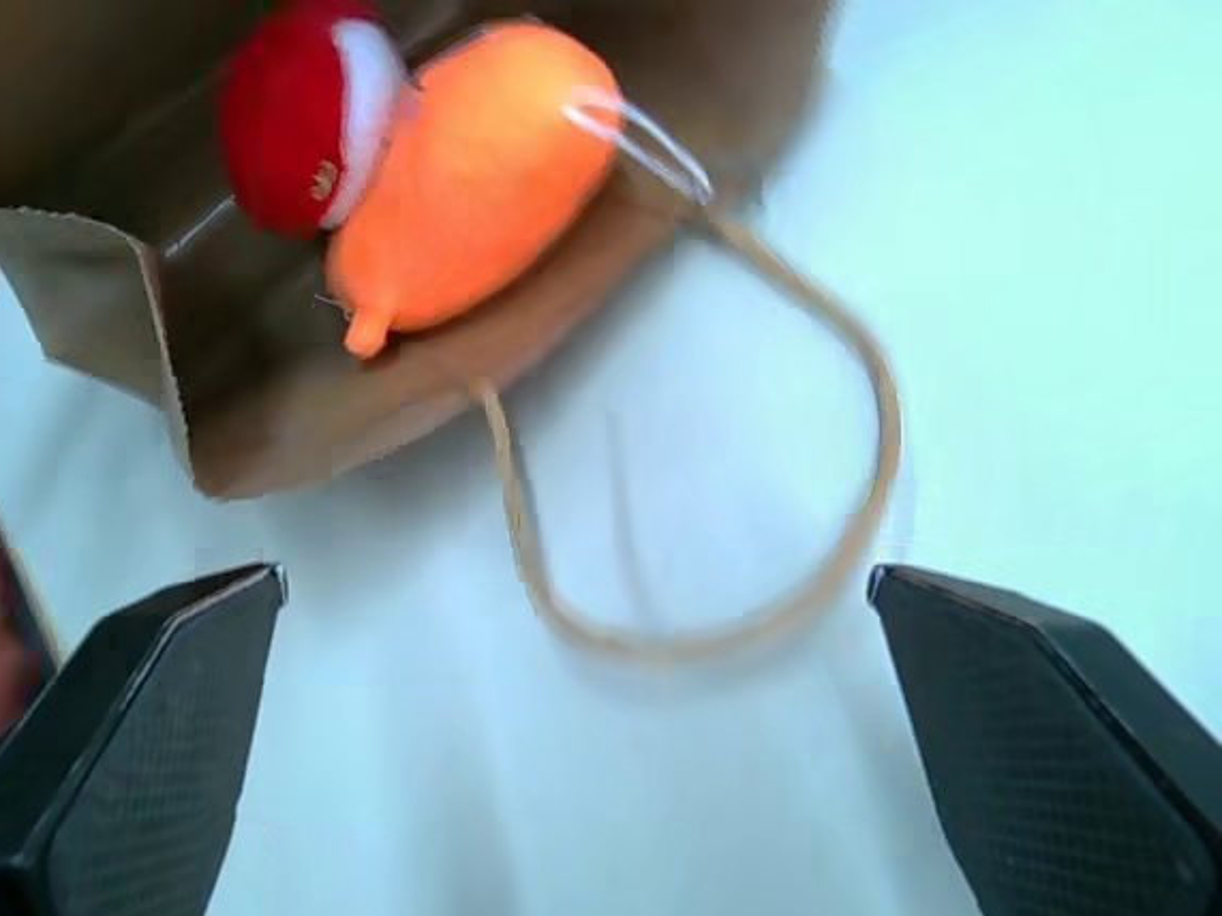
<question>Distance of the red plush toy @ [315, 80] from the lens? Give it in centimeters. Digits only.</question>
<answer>18.9</answer>
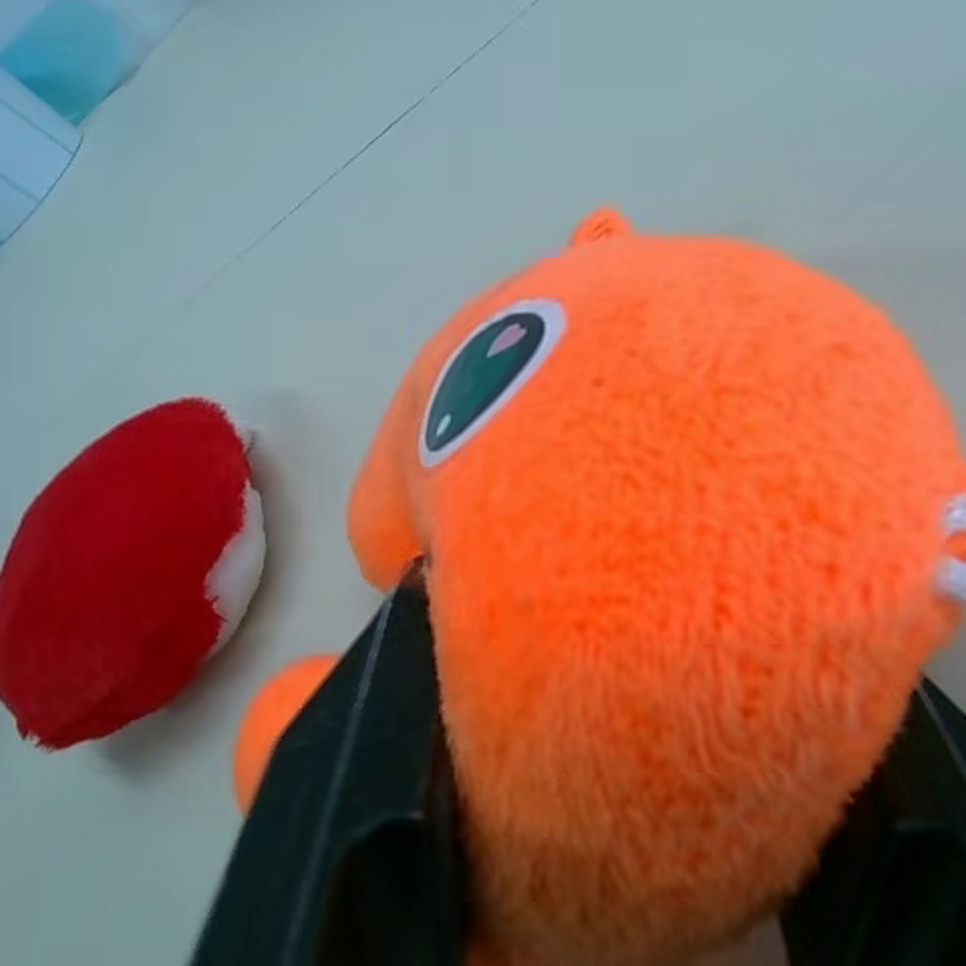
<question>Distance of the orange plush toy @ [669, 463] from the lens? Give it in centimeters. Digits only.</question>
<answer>6.1</answer>
